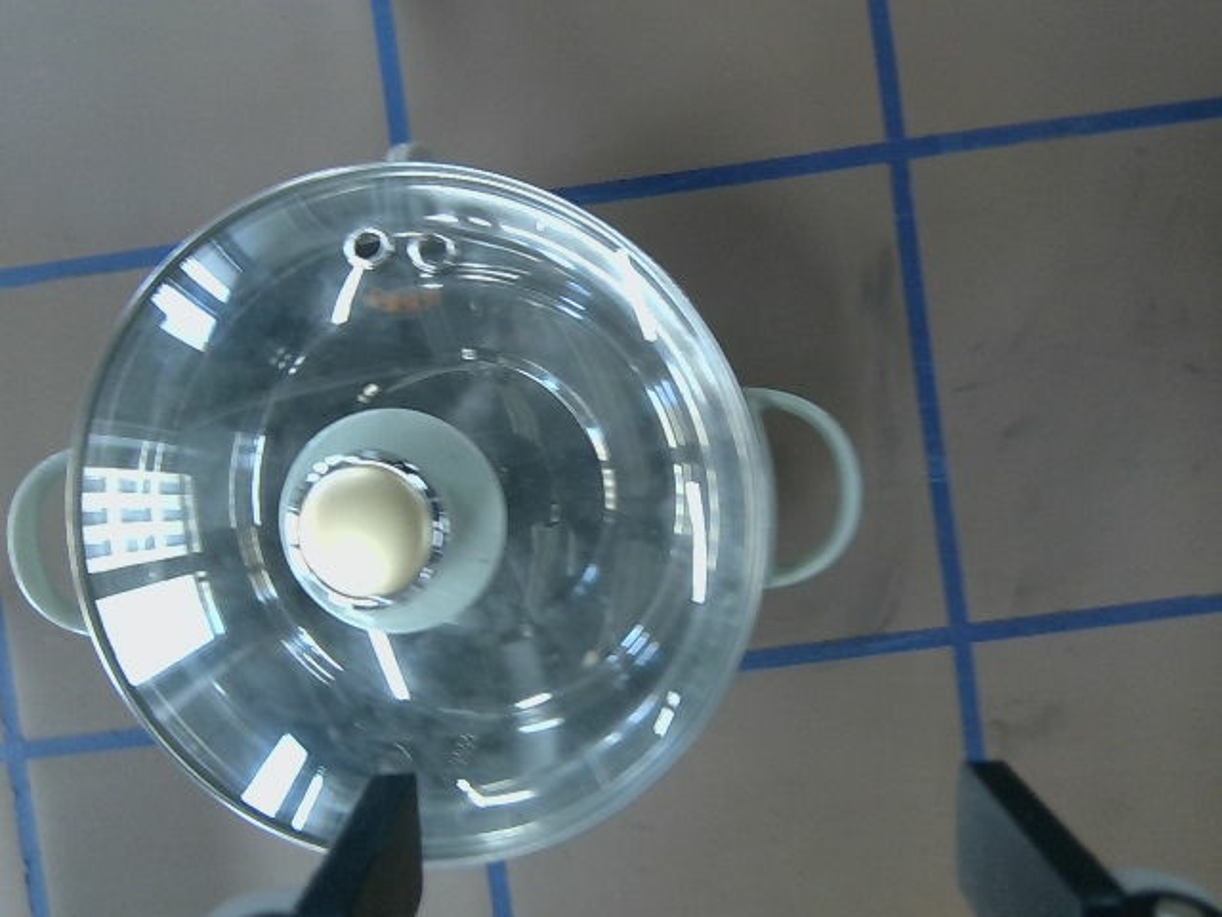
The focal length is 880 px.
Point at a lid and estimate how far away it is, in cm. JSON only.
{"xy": [422, 495], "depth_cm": 27.6}
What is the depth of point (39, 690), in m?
0.455
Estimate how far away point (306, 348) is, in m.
0.365
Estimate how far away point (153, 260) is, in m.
0.444
